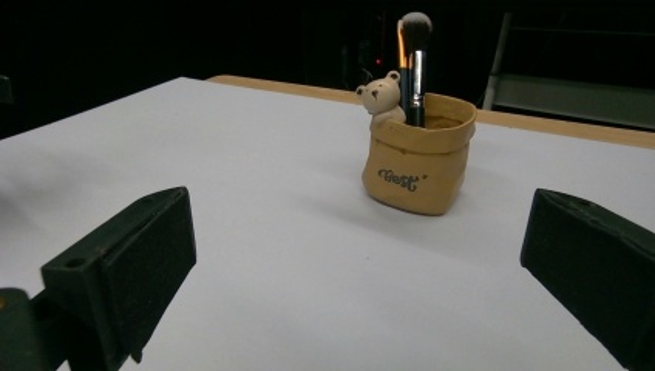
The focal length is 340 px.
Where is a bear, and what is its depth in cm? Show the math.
Position in the image: (379, 95)
Opposite edges: (377, 80), (383, 119)
Size in pixels = sqrt((383 - 377)^2 + (119 - 80)^2) = 39 px
Actual size: about 2.8 cm
Distance = focal length * actual size / size in pixels = 340 * 2.8 / 39 = 24.4 cm
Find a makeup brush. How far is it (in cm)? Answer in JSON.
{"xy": [417, 23], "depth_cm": 27.1}
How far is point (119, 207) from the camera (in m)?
0.310
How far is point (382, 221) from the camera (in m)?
0.268
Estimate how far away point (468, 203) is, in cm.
27.9
